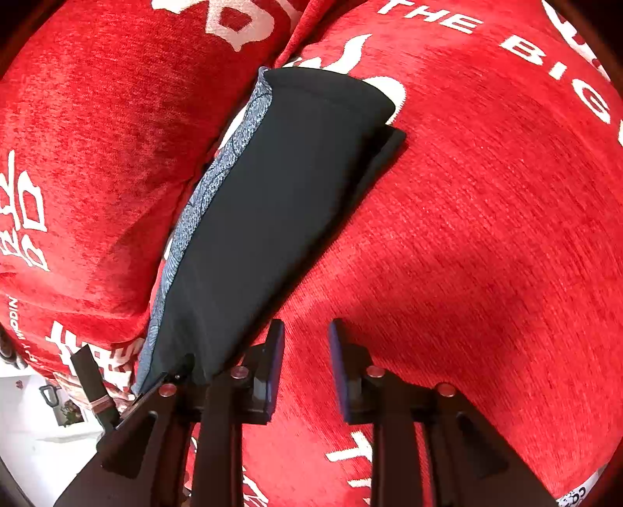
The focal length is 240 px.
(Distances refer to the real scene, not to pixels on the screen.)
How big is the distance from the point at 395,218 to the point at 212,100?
0.209 metres

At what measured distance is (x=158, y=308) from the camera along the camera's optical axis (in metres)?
0.293

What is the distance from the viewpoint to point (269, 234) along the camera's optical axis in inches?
6.16

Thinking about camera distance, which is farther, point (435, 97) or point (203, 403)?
point (435, 97)

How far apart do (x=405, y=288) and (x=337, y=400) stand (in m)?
0.081

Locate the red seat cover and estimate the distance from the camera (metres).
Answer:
[486, 233], 0.085 metres

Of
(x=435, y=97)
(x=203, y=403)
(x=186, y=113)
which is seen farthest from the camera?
(x=186, y=113)

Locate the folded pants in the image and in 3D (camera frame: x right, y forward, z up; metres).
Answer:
(280,194), at (-0.016, 0.150, 0.046)

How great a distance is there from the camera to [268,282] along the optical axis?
6.18 inches

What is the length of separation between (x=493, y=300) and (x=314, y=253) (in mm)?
103

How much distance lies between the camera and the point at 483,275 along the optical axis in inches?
3.38

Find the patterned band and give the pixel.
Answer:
[210, 194]

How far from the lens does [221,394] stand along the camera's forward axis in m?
0.066

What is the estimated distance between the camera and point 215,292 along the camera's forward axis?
0.194 m

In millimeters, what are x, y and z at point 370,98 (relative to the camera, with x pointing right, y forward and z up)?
(35, 103, 90)

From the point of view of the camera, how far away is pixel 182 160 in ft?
0.724

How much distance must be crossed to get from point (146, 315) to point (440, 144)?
1.719 ft

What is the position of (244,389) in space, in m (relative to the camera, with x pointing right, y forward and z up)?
(-0.021, 0.074, -0.043)

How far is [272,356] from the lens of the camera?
9.1 cm

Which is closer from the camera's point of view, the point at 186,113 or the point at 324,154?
the point at 324,154
